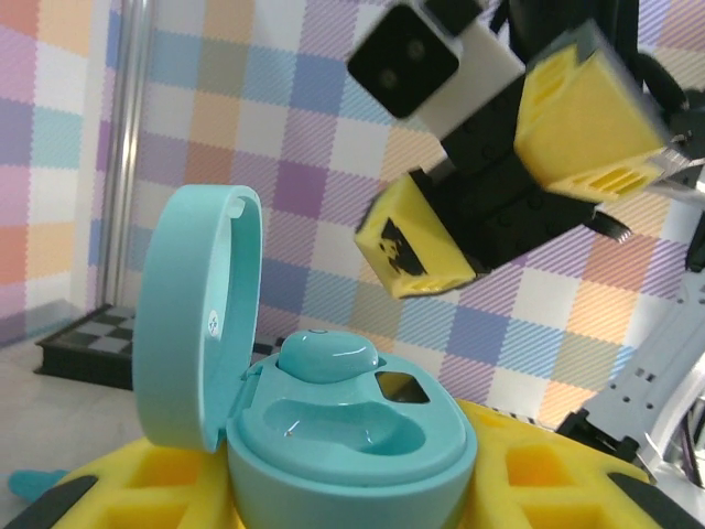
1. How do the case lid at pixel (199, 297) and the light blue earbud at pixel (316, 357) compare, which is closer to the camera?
The case lid
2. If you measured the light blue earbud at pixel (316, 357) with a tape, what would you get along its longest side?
20 millimeters
